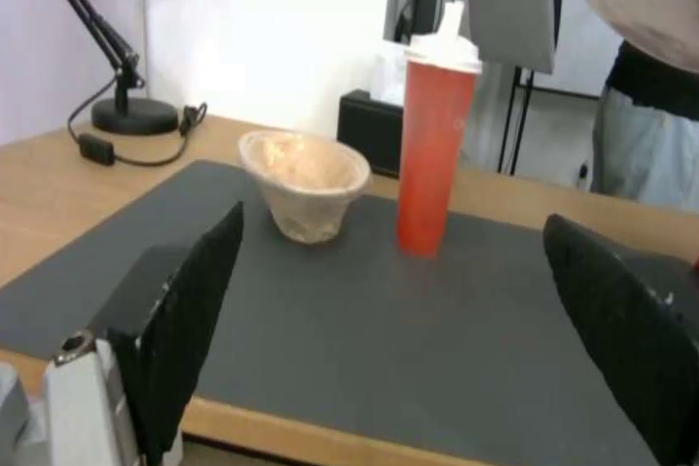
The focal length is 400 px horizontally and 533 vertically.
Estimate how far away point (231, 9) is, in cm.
86.2
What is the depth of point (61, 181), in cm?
50.6
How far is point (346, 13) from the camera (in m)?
0.838
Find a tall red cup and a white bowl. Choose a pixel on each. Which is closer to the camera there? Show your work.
Tall red cup: pixel (443, 69), depth ≈ 40.8 cm
White bowl: pixel (288, 164), depth ≈ 55.0 cm
Compare the depths: 40.8 < 55.0
Answer: tall red cup
